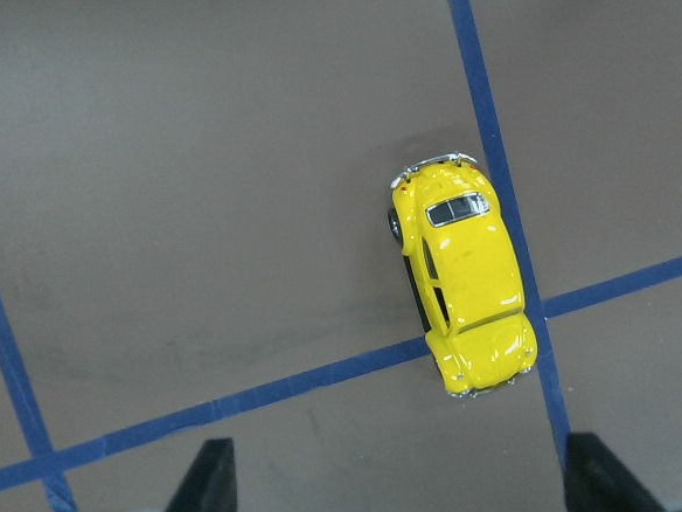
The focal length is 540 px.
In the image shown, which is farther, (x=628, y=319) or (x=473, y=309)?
(x=628, y=319)

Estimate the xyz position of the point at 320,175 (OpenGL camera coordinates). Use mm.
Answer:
(-9, 37, -251)

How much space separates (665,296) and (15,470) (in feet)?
1.064

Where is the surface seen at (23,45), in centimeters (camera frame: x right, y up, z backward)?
(-13.5, 9.0, -23.4)

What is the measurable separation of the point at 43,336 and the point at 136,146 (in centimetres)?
9.4

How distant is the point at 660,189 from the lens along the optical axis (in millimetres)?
268

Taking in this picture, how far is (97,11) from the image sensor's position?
0.235m

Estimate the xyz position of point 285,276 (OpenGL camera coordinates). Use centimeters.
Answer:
(-2.6, -1.0, -25.4)

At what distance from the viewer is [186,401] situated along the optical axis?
0.255 m

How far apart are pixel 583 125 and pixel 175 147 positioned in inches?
7.60

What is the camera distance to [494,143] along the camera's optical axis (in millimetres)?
258

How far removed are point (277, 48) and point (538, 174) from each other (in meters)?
0.137

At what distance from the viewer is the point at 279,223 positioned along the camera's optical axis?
0.826 ft

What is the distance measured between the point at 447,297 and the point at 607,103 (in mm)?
130

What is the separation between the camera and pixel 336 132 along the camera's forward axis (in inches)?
9.85

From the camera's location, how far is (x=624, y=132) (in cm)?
26.3

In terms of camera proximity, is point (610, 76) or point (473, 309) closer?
point (473, 309)

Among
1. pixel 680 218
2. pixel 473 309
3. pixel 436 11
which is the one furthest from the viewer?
pixel 680 218

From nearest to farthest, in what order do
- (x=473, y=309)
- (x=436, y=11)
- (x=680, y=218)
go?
(x=473, y=309)
(x=436, y=11)
(x=680, y=218)

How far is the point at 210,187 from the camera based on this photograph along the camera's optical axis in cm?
24.7

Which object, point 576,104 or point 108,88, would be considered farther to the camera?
point 576,104

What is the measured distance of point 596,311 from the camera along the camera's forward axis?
0.271m

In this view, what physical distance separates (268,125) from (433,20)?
9.1 centimetres
